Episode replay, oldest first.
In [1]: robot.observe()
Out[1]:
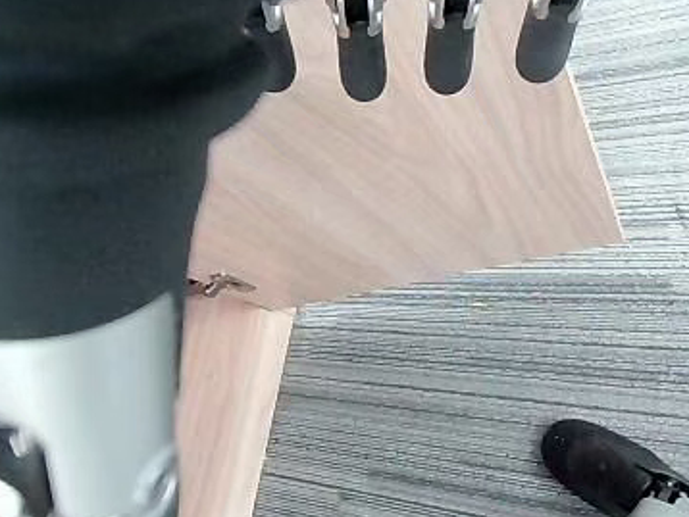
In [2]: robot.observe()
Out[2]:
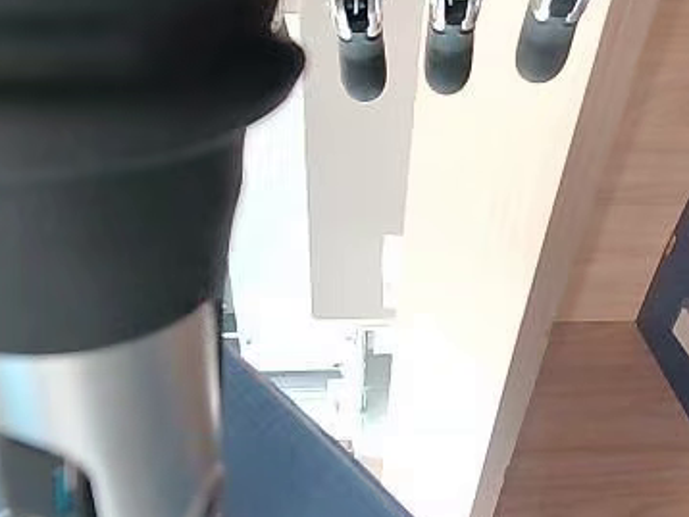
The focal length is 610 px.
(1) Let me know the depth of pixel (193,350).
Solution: around 7 centimetres
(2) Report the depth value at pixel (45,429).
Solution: around 7 centimetres
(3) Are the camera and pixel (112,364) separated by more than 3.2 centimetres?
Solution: yep
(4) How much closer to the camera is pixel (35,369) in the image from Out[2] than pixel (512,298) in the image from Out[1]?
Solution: 62 centimetres
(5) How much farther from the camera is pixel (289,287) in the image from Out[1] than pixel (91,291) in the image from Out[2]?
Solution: 67 centimetres
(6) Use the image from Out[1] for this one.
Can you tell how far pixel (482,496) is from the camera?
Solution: around 62 centimetres
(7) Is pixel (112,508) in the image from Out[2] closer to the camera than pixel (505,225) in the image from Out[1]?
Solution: yep
